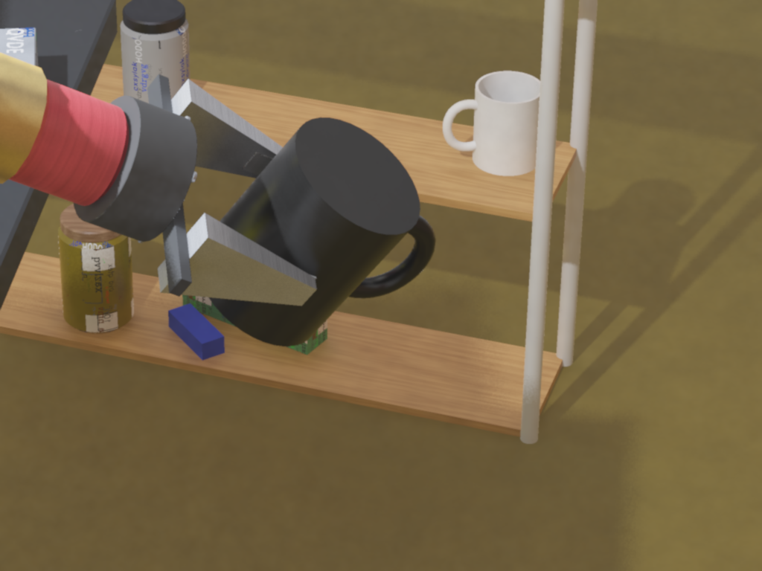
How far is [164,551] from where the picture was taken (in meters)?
2.635

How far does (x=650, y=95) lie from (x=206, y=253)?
2465mm

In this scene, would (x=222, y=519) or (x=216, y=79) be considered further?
(x=216, y=79)

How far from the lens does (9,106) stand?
1039 mm

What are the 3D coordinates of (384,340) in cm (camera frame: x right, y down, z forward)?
(0.4, 6.5, 295.2)

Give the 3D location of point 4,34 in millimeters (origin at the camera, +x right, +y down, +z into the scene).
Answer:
(-247, -165, 1655)

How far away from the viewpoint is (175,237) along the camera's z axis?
1.077 metres

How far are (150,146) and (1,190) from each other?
50.0 cm

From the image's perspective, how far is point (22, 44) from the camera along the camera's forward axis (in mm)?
1644

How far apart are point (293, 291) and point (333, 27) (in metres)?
2.564

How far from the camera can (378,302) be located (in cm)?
303.9

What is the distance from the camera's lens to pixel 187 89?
112.7 cm

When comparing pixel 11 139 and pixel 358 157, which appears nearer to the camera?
pixel 11 139

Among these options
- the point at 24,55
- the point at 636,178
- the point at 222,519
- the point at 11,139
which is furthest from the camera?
the point at 636,178

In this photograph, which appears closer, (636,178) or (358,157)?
(358,157)

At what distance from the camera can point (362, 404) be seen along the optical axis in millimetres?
2859

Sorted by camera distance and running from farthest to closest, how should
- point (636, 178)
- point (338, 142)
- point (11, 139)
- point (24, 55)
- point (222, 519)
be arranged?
point (636, 178) → point (222, 519) → point (24, 55) → point (338, 142) → point (11, 139)

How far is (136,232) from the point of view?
3.572ft

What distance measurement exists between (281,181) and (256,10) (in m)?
2.607

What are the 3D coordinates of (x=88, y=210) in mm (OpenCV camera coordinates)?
(-127, -33, 1089)

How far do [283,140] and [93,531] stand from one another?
0.477m

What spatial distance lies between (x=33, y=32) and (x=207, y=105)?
0.558 metres

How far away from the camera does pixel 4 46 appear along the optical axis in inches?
64.62
